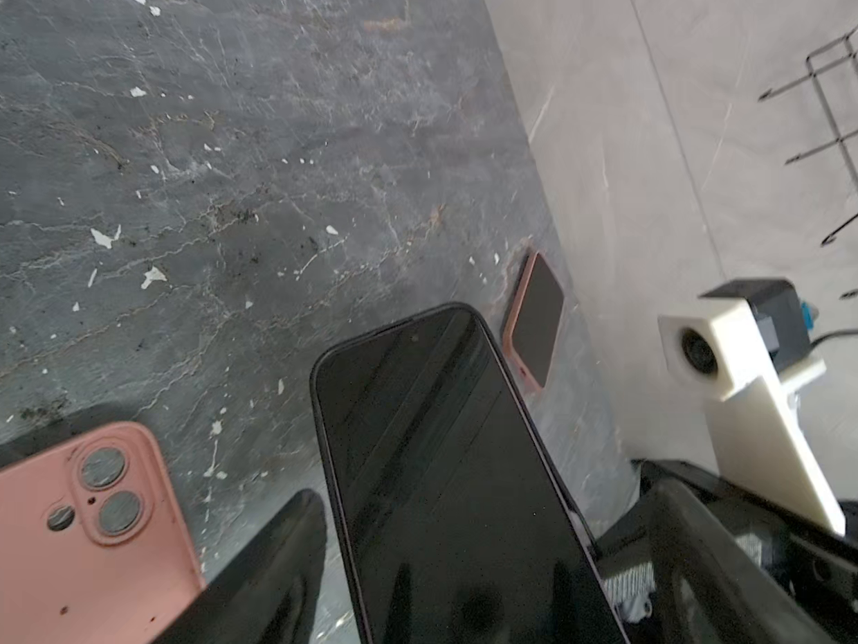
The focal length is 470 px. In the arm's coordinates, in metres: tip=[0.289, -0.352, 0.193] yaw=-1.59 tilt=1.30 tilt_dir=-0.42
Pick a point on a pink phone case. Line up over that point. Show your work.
Pink phone case: at (4, 602)
Spot straight below the gripper: (119, 565)
Error right in the image ≈ -0.029 m
Error up in the image ≈ -0.012 m
Image right, in the arm's axes = (cos(yaw), sin(yaw)) = (cos(-1.59), sin(-1.59)) = (-0.019, -1.000)
Image up, in the arm's axes = (-sin(yaw), cos(yaw)) = (1.000, -0.019)
Move = error right × image right + error up × image up = -0.029 × (-0.019, -1.000) + (-0.012) × (1.000, -0.019) = (-0.011, 0.029) m
Target = tip + move = (0.289, -0.352) + (-0.011, 0.029) = (0.278, -0.323) m
Distance to move = √((-0.011)² + 0.029²) = 0.031 m
Lined up already (within 0.02 m)? 0.031 ≥ 0.02, so no
